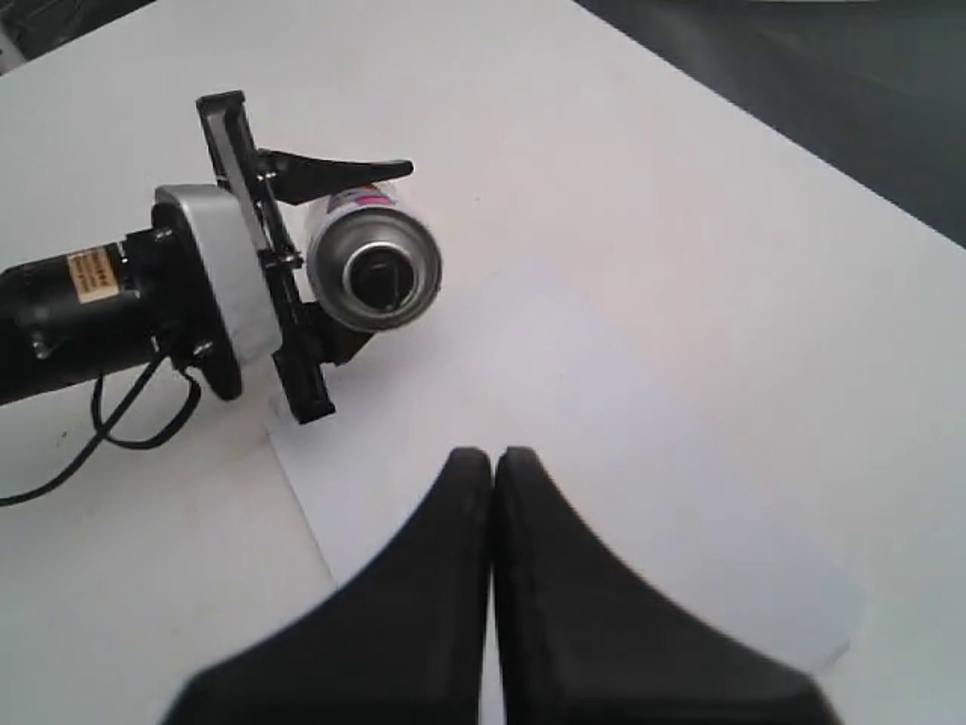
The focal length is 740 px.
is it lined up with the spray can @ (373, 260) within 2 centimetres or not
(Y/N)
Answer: N
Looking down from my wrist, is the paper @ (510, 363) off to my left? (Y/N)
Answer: N
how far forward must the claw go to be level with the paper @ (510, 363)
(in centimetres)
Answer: 34.6
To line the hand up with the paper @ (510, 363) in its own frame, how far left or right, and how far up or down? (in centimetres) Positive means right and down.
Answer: [2.1, 11.4]
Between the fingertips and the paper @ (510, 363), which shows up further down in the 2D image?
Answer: the fingertips
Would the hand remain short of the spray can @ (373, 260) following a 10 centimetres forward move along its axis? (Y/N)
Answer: Y
